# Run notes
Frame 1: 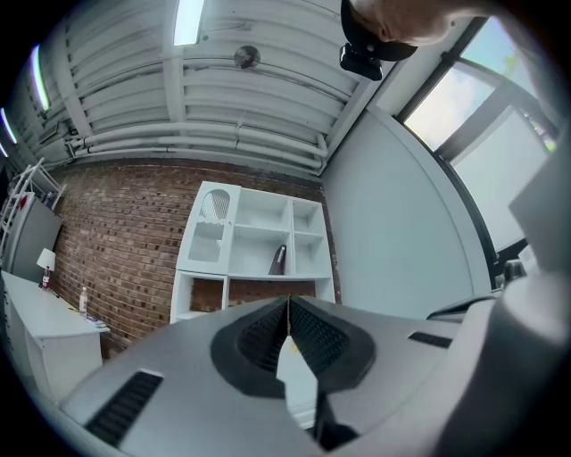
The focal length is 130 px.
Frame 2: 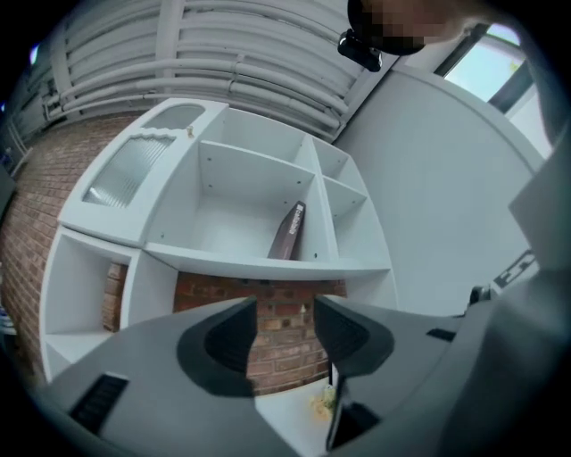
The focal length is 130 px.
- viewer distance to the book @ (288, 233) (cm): 39.1
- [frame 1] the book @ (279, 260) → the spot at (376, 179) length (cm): 104.5
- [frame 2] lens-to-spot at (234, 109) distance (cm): 46.1
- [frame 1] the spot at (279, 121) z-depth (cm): 140.2
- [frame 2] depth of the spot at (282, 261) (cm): 27.0
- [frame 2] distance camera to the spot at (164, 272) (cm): 25.5
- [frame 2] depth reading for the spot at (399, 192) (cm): 70.0
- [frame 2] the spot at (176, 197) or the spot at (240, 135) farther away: spot at (240, 135)
